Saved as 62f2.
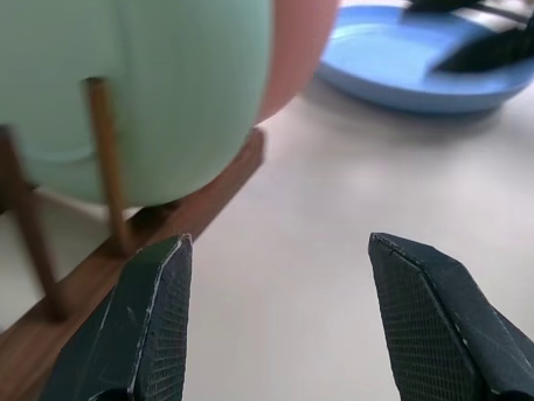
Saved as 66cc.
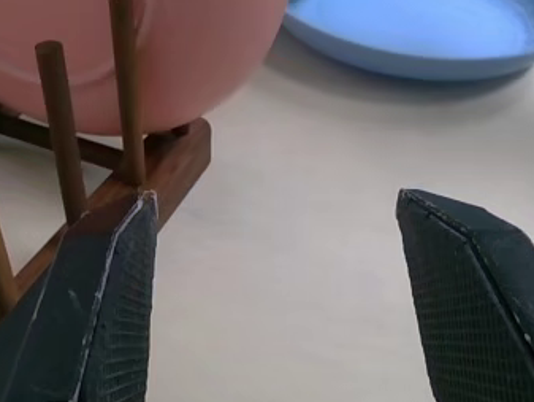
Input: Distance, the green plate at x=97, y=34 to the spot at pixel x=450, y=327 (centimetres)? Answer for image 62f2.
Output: A string stretched from the green plate at x=97, y=34 to the spot at pixel x=450, y=327 would measure 12.8cm.
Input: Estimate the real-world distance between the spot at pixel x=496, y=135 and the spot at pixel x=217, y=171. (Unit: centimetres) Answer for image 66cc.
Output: The spot at pixel x=217, y=171 lies at a distance from the spot at pixel x=496, y=135 of about 14.5cm.
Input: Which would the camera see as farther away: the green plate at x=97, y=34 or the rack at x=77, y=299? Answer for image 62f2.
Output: Comparing how far the green plate at x=97, y=34 and the rack at x=77, y=299 are from the camera, the farther is the rack.
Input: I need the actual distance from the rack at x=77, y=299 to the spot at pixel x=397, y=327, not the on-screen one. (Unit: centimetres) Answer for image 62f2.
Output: A straight line from the rack at x=77, y=299 to the spot at pixel x=397, y=327 would be 13.4cm long.
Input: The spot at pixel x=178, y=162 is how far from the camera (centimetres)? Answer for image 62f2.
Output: The distance from the camera to the spot at pixel x=178, y=162 is 17.2cm.
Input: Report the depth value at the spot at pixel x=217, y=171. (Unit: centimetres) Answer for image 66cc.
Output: From the lens, the spot at pixel x=217, y=171 is about 28.6cm away.
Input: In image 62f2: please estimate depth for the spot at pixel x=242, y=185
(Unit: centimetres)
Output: The estimated depth of the spot at pixel x=242, y=185 from the camera is 27.3cm.
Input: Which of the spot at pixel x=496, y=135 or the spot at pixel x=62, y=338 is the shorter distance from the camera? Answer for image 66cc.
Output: Of the two, the spot at pixel x=496, y=135 and the spot at pixel x=62, y=338, the one nearest the camera is the spot at pixel x=62, y=338.
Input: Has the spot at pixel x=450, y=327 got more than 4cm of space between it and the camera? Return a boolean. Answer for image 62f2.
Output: true
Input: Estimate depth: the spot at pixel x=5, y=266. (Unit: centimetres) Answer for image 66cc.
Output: The depth of the spot at pixel x=5, y=266 is 18.1cm.
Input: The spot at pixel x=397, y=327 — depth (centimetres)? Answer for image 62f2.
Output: The camera depth at the spot at pixel x=397, y=327 is 9.0cm.
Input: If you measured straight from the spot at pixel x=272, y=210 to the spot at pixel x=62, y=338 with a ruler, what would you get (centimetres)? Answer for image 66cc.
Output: The distance separating the spot at pixel x=272, y=210 and the spot at pixel x=62, y=338 is roughly 20.7cm.
